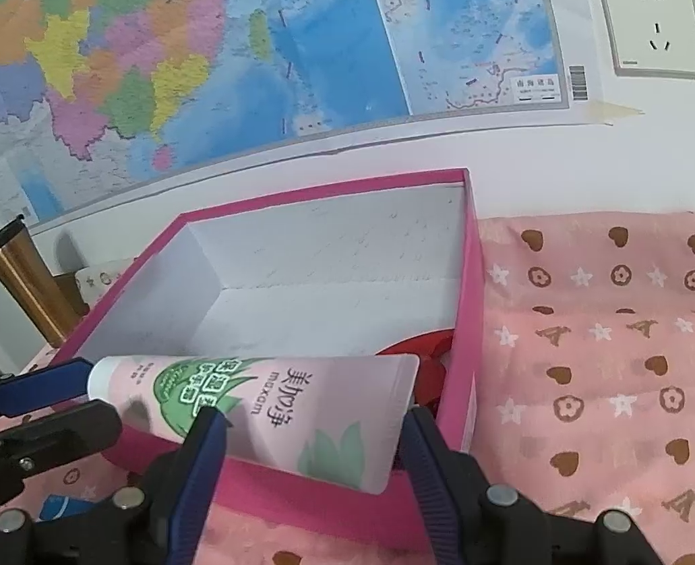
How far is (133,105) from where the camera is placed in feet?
1.255

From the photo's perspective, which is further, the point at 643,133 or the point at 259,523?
the point at 643,133

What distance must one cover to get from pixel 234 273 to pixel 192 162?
0.131 m

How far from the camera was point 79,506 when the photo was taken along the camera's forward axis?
0.230m

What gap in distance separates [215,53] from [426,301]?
295 millimetres

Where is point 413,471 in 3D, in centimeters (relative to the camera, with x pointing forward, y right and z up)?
(9.7, 1.8, -4.8)

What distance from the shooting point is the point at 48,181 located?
49.8cm

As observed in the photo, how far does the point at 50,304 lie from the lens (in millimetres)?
480

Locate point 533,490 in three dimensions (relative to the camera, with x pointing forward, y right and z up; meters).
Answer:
(0.198, 0.109, -0.115)

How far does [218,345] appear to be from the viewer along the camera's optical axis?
1.268 ft

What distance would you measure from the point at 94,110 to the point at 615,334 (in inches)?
22.66

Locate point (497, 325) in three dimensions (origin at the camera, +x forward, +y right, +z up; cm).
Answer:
(31.4, 12.0, -3.2)

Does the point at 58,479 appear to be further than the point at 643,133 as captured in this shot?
Yes

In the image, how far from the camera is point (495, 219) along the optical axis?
337 mm

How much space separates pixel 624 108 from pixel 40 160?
0.711 metres

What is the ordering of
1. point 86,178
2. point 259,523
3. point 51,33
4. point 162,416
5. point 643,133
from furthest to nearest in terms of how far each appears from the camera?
point 86,178 > point 51,33 > point 643,133 > point 259,523 > point 162,416

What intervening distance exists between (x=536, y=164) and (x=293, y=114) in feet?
0.702

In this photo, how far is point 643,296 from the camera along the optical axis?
29.7 cm

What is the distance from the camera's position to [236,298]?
444mm

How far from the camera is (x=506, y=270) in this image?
0.340 meters

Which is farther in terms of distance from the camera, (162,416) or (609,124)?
(609,124)

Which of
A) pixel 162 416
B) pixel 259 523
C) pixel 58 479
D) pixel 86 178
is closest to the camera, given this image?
pixel 162 416

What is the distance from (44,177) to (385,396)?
2.083ft
